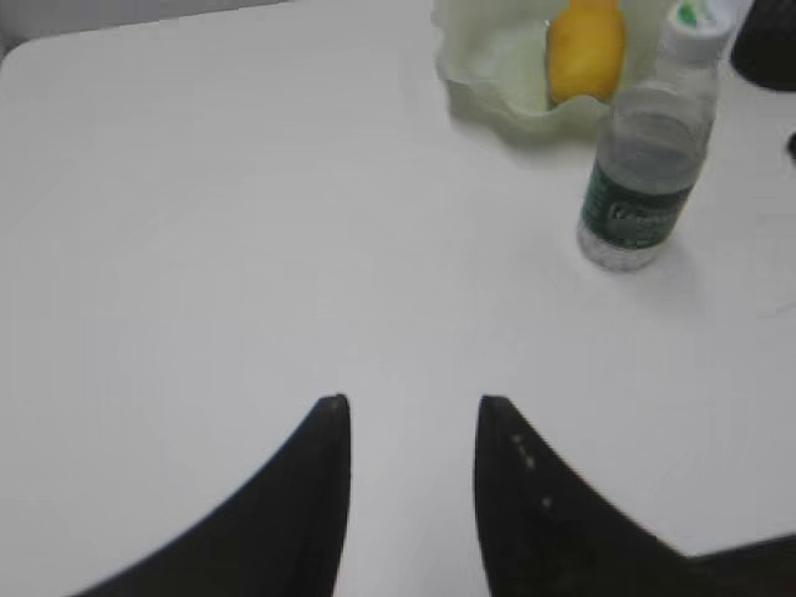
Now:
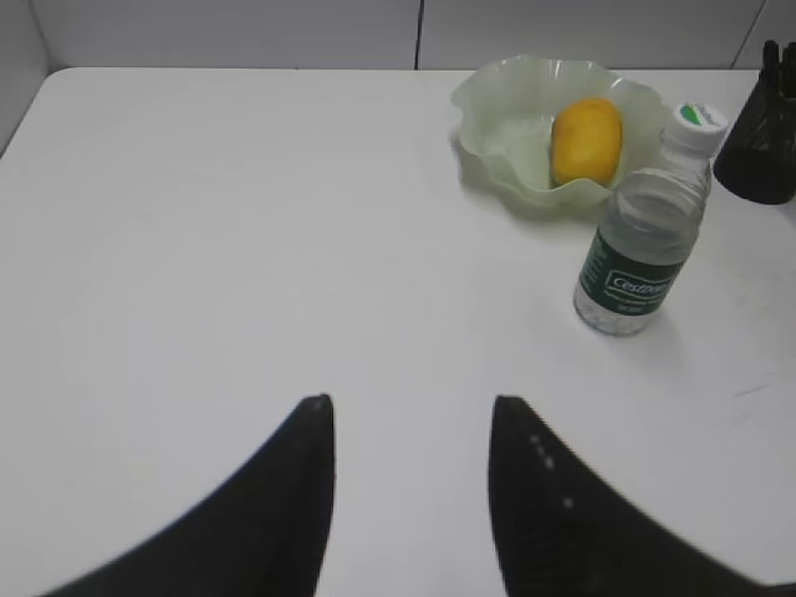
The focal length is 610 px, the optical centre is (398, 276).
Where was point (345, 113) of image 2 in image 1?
[317, 48]
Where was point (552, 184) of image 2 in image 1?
[549, 103]
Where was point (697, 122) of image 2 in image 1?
[695, 25]
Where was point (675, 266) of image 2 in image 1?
[682, 193]
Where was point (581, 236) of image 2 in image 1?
[585, 159]
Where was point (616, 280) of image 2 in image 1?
[618, 213]
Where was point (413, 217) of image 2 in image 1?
[398, 159]
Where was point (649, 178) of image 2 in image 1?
[648, 93]
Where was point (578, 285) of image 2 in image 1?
[581, 219]
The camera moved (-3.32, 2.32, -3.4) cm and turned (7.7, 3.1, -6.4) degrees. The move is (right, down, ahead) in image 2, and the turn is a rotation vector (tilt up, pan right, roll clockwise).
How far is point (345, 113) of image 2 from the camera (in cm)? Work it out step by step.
Same point in image 1: (317, 48)
Lens distortion: small
Corrected for the turn = (317, 48) rotated by (-7.7, -3.1, 6.4) degrees = (308, 127)
Parallax in x = 308 − 345 = -37 px
Pixels from centre = 308 − 398 = -90 px
Depth = (focal length × move right − pixels from centre × move ahead) ÷ parallax = (610 × (-3.32) − (-90) × (-3.4)) ÷ (-37) = (-2025.2 − 306) ÷ (-37) = -2331.2 ÷ (-37) = 63.0 cm
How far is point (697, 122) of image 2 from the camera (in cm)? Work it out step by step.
Same point in image 1: (695, 25)
Lens distortion: small
Corrected for the turn = (695, 25) rotated by (-7.7, -3.1, 6.4) degrees = (664, 151)
Parallax in x = 664 − 697 = -33 px
Pixels from centre = 664 − 398 = 266 px
Depth = (focal length × move right − pixels from centre × move ahead) ÷ parallax = (610 × (-3.32) − 266 × (-3.4)) ÷ (-33) = (-2025.2 − (-904.4)) ÷ (-33) = -1120.8 ÷ (-33) = 34.0 cm
